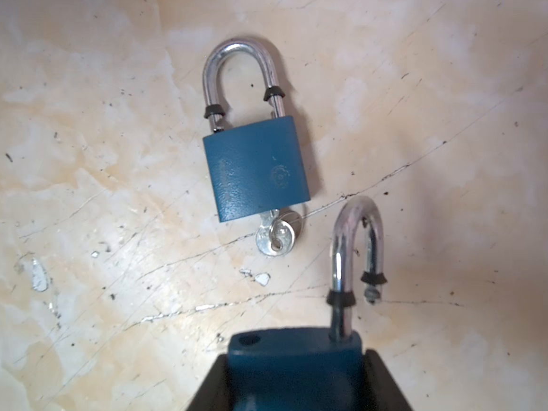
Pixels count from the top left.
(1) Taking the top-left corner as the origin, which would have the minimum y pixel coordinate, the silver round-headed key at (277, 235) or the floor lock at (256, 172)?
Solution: the floor lock
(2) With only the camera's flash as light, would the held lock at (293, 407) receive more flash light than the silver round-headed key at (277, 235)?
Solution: yes
